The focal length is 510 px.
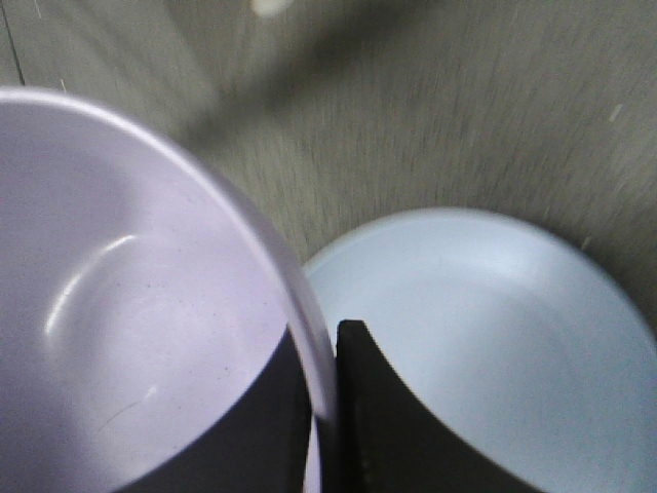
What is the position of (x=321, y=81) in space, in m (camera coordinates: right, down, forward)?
(-0.004, -0.116, 0.402)

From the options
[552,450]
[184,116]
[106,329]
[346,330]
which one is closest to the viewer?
[346,330]

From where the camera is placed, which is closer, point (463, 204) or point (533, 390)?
point (533, 390)

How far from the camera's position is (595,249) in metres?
0.29

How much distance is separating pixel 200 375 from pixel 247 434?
88mm

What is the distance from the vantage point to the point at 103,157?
131 millimetres

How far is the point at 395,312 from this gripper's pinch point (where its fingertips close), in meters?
0.19

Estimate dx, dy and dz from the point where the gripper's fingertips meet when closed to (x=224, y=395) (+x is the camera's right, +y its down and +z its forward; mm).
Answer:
(-31, 19, 31)

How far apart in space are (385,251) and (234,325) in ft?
0.59

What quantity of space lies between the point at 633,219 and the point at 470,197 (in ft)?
0.28

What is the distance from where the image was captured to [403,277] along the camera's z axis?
1.023 ft

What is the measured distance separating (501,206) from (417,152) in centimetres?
6.8

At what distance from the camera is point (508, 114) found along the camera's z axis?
0.31 metres

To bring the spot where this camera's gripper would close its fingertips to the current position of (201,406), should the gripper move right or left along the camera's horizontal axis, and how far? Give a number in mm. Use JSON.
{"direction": "left", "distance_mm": 38}

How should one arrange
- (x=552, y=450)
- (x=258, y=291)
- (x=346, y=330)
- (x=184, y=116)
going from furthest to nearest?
(x=184, y=116), (x=552, y=450), (x=258, y=291), (x=346, y=330)

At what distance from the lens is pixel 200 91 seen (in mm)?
470

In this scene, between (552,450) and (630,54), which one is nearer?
(552,450)

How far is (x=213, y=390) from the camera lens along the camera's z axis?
0.502ft

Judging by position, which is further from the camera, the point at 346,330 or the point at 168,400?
the point at 168,400

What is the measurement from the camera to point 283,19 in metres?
0.44

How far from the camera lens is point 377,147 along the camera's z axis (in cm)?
35.8

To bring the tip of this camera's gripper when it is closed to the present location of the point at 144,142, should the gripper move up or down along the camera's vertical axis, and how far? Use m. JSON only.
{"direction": "up", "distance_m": 0.049}

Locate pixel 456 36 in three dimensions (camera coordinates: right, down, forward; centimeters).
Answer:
(8.7, -13.1, 34.9)

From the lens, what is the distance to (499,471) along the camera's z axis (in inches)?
2.49

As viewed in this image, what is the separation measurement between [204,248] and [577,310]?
0.689ft

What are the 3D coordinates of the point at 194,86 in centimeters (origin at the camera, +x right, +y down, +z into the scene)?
(-12.3, -13.2, 47.5)

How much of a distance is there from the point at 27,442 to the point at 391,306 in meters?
0.20
